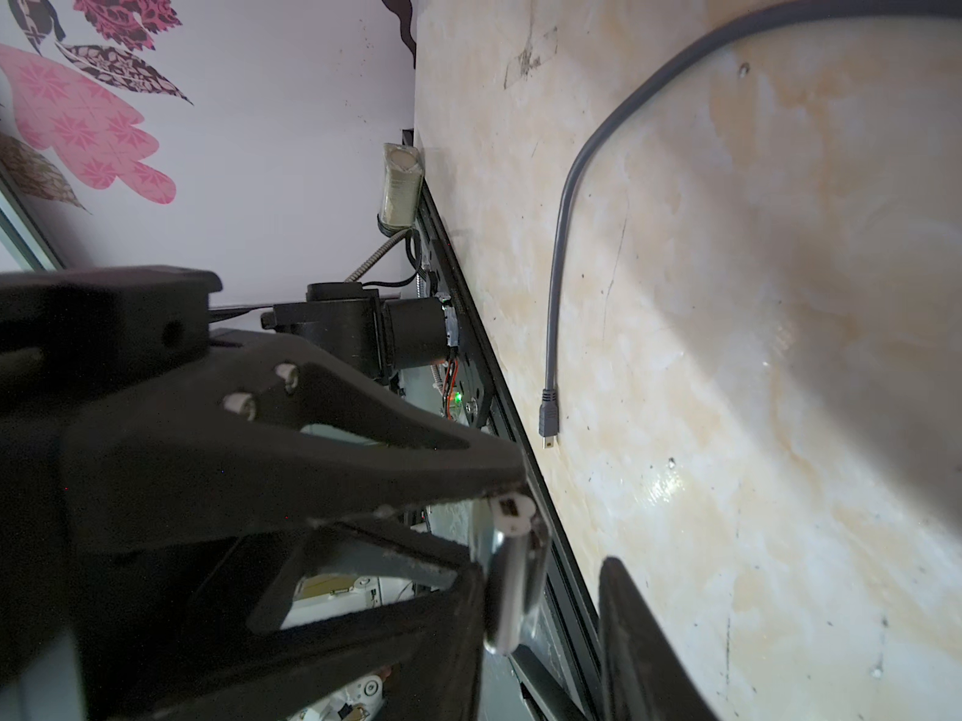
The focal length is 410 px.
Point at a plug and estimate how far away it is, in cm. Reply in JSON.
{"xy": [549, 426], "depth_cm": 24.4}
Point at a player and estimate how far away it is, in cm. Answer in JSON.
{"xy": [509, 590], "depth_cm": 8.9}
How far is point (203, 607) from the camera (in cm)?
9.2
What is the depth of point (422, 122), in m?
0.471
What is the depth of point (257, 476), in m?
0.073
